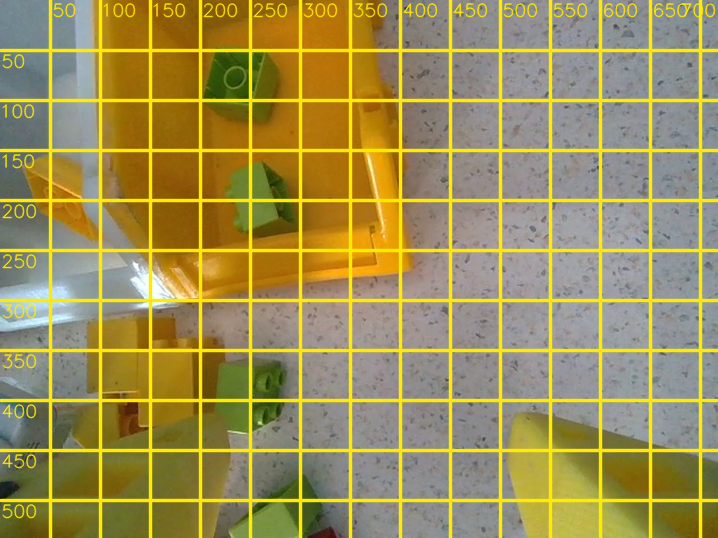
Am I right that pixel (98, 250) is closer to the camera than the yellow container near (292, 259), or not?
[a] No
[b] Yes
[a] No

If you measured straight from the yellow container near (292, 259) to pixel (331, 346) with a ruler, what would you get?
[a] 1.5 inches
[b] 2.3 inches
[b] 2.3 inches

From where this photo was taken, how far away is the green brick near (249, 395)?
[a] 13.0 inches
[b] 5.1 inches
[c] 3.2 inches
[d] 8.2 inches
[d] 8.2 inches

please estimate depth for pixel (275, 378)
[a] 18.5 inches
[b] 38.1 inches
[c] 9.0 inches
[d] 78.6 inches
[c] 9.0 inches

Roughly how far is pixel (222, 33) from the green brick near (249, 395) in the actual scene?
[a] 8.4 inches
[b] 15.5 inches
[a] 8.4 inches

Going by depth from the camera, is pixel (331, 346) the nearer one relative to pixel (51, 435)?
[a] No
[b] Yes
[a] No

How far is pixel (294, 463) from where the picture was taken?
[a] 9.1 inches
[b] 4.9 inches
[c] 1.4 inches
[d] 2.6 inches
[a] 9.1 inches

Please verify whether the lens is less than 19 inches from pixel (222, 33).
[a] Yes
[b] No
[a] Yes

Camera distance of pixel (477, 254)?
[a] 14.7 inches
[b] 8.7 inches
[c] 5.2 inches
[b] 8.7 inches

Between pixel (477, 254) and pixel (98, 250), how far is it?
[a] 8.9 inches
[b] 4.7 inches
[a] 8.9 inches

